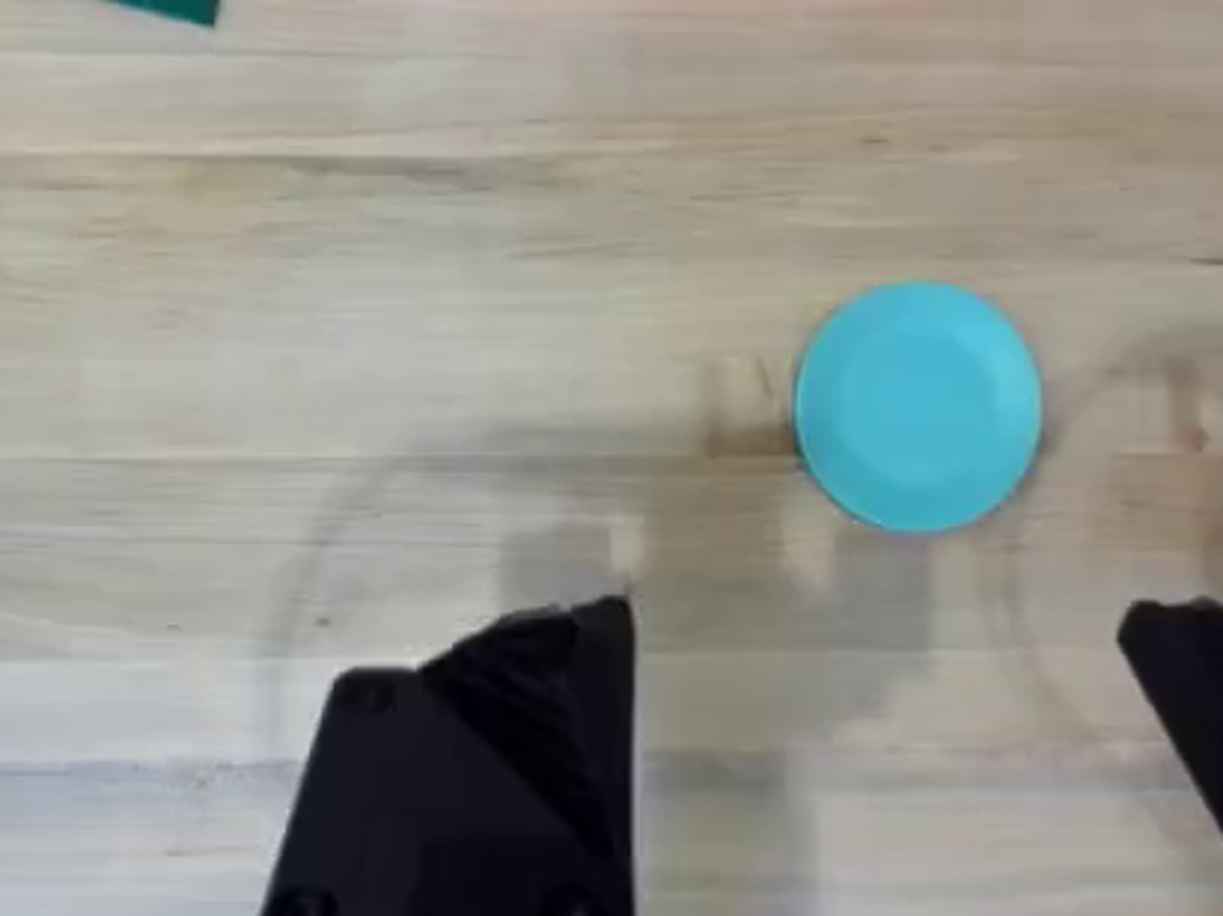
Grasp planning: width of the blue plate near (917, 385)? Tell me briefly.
The blue plate near (917, 385): about 11.3 cm.
